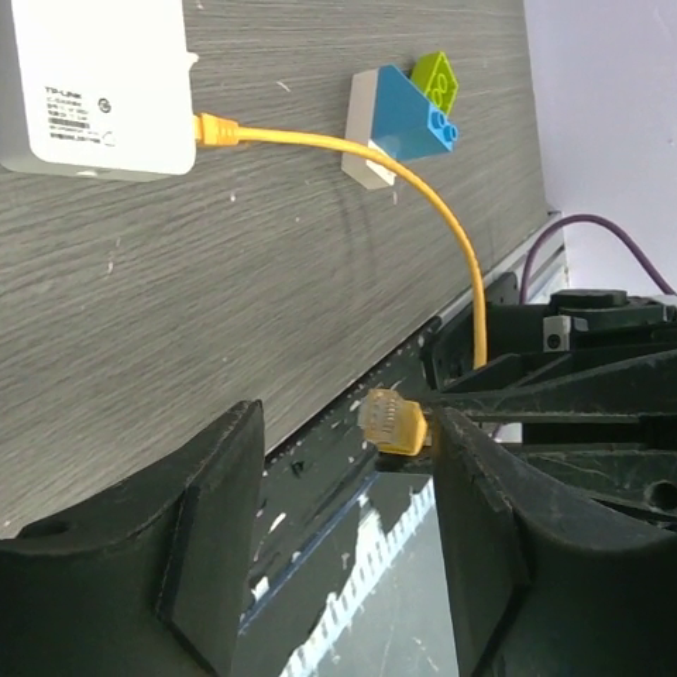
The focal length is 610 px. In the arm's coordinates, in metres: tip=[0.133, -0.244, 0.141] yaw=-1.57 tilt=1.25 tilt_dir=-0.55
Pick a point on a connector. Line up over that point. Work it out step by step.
Connector: pixel (391, 415)
Spot straight below the gripper: (50, 405)
Offset right in the image ~ 0.009 m
Offset up in the image ~ 0.000 m
Image right, in the arm's axes = (cos(yaw), sin(yaw)) = (cos(-1.57), sin(-1.57)) = (0.001, -1.000)
Image up, in the arm's axes = (-sin(yaw), cos(yaw)) = (1.000, 0.001)
Move = offset right * image right + offset up * image up = 0.009 * (0.001, -1.000) + 0.000 * (1.000, 0.001) = (0.000, -0.009) m
Target = tip + move = (0.133, -0.244) + (0.000, -0.009) = (0.133, -0.253) m
Distance to move = sqrt(0.000**2 + (-0.009)**2) = 0.009 m
Lined up before the move (within 0.02 m)? 0.009 < 0.02, so yes
